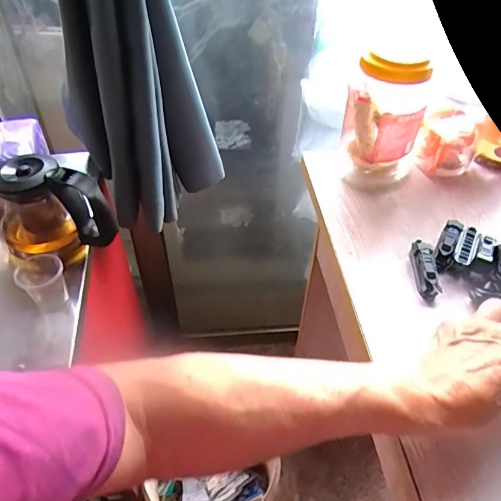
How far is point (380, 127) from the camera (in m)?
0.517
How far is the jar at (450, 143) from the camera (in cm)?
60.0
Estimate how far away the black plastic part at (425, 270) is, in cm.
47.9
